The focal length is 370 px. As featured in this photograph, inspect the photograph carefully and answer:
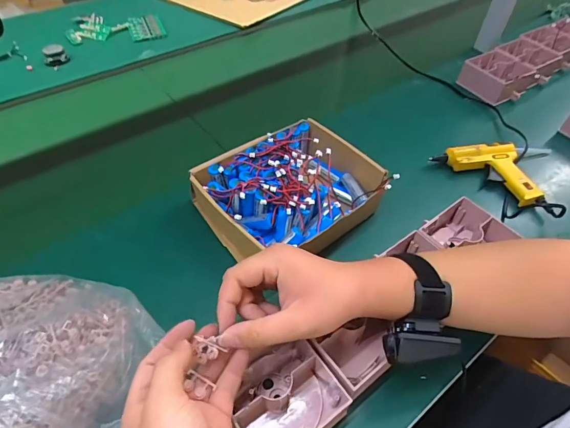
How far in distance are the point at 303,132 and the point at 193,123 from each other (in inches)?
9.43

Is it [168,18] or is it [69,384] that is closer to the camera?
[69,384]

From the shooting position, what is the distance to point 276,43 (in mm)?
1002

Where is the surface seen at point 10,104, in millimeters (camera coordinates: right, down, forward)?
(-565, -226, 769)

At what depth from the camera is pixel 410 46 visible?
107.9 centimetres

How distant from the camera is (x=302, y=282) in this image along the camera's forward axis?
12.81 inches

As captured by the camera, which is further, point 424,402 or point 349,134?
point 349,134

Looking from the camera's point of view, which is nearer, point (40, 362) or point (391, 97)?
point (40, 362)

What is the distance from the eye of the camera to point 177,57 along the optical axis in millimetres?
892

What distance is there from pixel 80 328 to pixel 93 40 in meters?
0.758

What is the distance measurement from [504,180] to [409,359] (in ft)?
1.251

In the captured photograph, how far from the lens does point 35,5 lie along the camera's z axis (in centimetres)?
209.4

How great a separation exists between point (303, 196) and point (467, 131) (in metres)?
0.473

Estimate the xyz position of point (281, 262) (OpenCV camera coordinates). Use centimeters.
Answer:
(-0.3, 4.3, 33.2)

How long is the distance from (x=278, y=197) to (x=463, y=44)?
1.096 m

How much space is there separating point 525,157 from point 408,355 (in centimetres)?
48.1

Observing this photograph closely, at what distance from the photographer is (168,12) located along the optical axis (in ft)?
3.246

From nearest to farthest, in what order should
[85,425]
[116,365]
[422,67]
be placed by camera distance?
[85,425] → [116,365] → [422,67]

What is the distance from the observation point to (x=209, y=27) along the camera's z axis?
37.40 inches

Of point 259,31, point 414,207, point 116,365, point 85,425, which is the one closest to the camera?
point 85,425

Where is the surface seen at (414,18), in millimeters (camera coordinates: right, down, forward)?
(343, -518, 992)

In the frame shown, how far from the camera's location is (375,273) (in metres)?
0.360

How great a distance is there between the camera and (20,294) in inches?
15.67
